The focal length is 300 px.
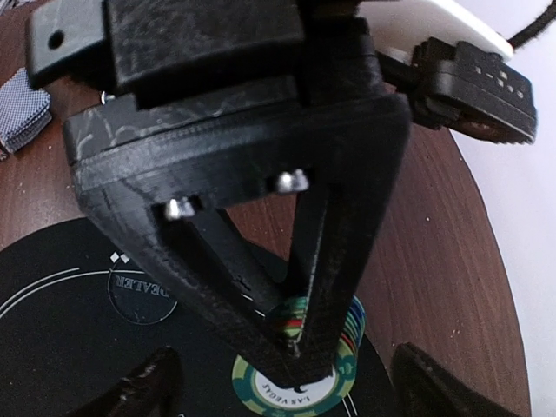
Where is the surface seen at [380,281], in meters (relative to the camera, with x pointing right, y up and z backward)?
(0.100, -0.076, -0.281)

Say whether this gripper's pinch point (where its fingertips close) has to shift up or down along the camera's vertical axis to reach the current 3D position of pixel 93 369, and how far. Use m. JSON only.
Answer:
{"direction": "down", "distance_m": 0.078}

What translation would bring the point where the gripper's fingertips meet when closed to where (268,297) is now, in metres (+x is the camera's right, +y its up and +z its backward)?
(-0.007, 0.021, -0.012)

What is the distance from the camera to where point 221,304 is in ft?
0.206

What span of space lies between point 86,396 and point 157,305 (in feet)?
0.350

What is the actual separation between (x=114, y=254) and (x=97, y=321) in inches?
2.29

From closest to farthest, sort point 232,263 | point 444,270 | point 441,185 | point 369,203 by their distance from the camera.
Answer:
1. point 369,203
2. point 232,263
3. point 444,270
4. point 441,185

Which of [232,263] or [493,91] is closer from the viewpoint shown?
[493,91]

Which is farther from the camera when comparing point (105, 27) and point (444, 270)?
point (444, 270)

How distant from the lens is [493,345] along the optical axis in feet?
0.961

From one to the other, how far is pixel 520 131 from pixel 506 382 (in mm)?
418

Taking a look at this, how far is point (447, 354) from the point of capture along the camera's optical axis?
0.272 meters

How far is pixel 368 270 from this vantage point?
28.2 centimetres

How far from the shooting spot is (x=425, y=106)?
3.24 inches

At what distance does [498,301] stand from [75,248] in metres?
0.501

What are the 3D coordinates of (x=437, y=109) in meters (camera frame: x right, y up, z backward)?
(0.049, 0.030, -0.081)

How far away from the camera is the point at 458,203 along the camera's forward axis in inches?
13.94

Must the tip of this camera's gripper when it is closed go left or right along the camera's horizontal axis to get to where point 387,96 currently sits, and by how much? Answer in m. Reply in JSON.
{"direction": "right", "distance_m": 0.017}

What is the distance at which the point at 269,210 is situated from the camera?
27.6cm

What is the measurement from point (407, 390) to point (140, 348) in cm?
20.8

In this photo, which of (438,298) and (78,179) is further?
(438,298)

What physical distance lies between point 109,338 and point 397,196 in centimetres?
32.5

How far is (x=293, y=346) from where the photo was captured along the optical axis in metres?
0.076

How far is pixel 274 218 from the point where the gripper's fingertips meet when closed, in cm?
18.7

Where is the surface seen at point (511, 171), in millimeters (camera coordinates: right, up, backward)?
(326, 48, -331)

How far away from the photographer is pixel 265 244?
26.2 centimetres

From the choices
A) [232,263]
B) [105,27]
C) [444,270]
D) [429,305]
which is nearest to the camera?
[105,27]
